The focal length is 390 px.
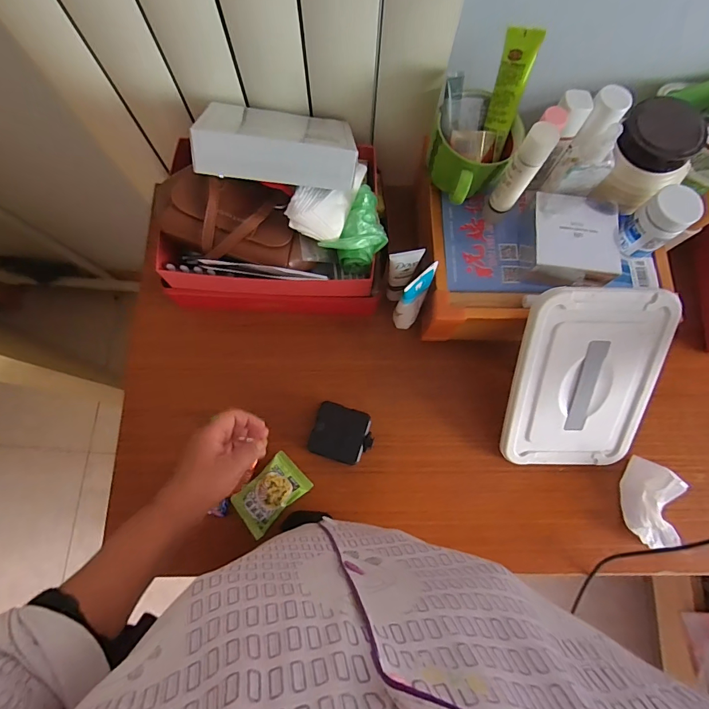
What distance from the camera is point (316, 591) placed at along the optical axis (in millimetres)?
246

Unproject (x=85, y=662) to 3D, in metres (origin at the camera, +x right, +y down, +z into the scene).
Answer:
(-0.194, 0.222, 0.284)

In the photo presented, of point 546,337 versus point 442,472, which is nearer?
point 546,337

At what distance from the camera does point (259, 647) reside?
0.20 m

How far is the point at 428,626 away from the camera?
225mm

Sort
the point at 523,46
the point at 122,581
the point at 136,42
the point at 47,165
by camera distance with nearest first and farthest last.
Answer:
the point at 122,581 → the point at 523,46 → the point at 136,42 → the point at 47,165

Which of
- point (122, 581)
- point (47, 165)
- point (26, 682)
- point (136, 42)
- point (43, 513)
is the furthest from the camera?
point (43, 513)

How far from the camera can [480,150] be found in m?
0.46

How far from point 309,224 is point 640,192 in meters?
0.40

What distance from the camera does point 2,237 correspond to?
4.061ft

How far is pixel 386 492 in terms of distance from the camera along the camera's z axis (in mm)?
538

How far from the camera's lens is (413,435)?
1.855 feet

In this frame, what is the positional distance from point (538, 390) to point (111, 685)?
1.572 feet

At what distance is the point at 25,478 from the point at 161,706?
4.752ft

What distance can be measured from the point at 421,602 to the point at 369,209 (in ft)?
1.39

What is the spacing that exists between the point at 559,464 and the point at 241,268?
502 millimetres

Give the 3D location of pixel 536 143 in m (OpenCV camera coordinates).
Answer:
(0.186, -0.215, 0.403)

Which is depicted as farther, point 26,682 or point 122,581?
point 122,581

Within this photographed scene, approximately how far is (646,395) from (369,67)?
0.54 meters

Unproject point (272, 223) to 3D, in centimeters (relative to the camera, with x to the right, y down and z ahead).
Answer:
(-10.1, -16.2, 49.0)

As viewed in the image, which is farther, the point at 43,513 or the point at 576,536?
the point at 43,513

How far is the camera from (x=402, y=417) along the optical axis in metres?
0.57

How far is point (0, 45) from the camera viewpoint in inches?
34.98
